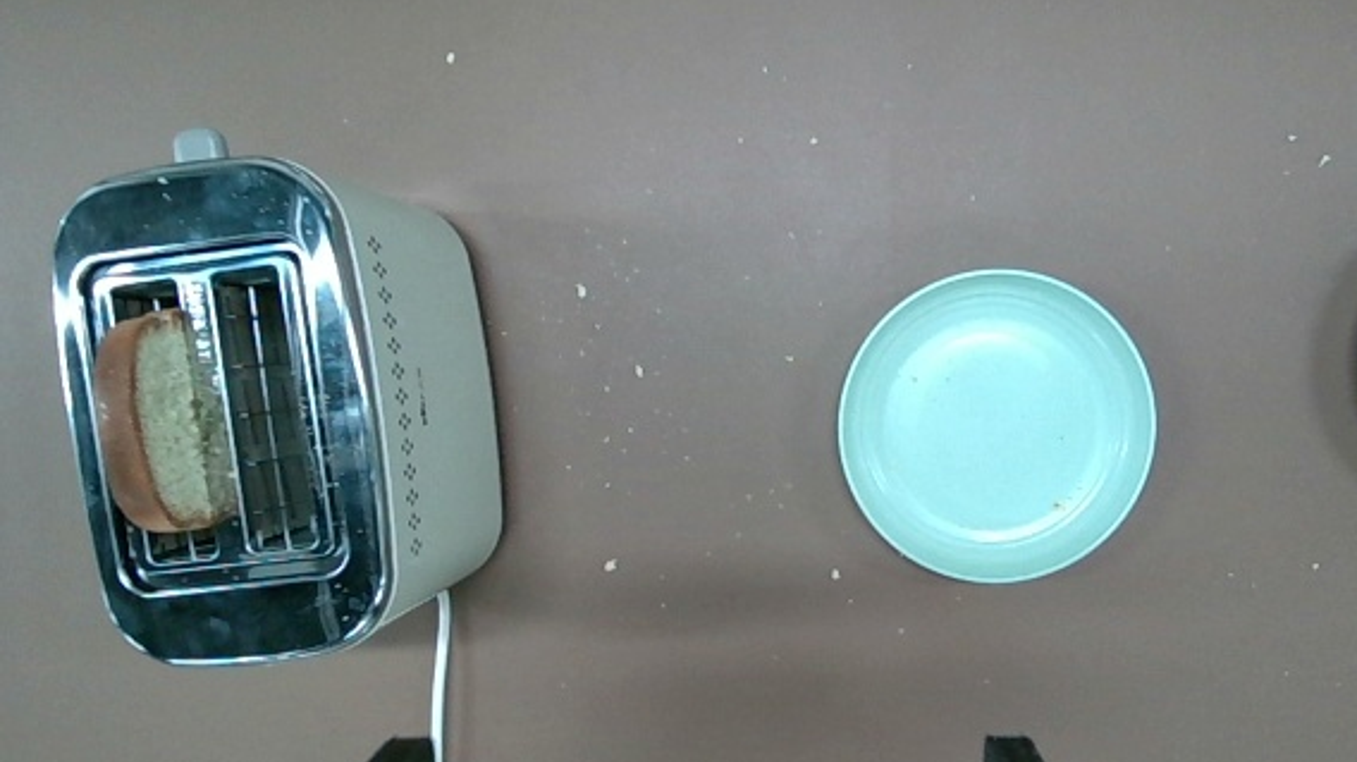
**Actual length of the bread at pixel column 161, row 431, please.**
98 millimeters

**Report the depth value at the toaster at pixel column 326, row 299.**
441 millimeters

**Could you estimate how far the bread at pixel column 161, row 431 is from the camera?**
419 millimeters

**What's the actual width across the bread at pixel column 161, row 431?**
55 millimeters

